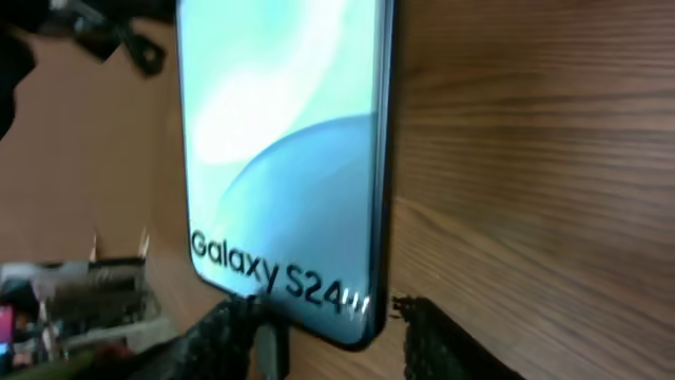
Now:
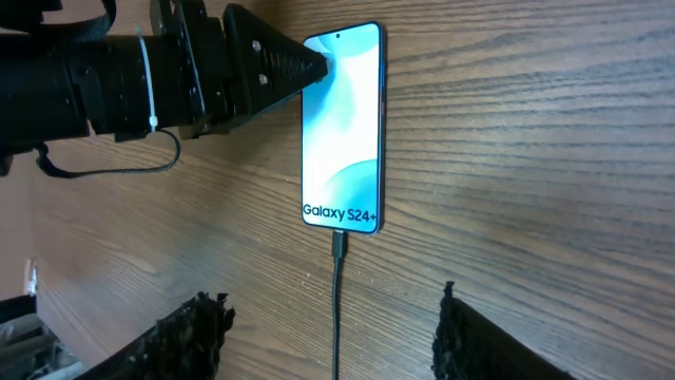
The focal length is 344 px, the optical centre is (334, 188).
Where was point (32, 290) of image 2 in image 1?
[143, 254]
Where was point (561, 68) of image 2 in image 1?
out of view
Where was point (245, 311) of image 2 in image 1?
hidden
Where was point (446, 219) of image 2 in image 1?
[579, 275]
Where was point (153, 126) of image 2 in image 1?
moved
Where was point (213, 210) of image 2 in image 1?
hidden
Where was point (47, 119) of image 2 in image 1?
moved
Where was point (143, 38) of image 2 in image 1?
moved
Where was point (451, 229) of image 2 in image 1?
[584, 288]
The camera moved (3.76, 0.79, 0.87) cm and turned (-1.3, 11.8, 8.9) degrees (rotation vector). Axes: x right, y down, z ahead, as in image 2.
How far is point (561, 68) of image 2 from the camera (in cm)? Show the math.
In image 1: out of view, so can't triangulate
Depth ≈ 19.6 cm
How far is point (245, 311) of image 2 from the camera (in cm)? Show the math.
In image 1: hidden, so can't triangulate
Depth ≈ 35.9 cm
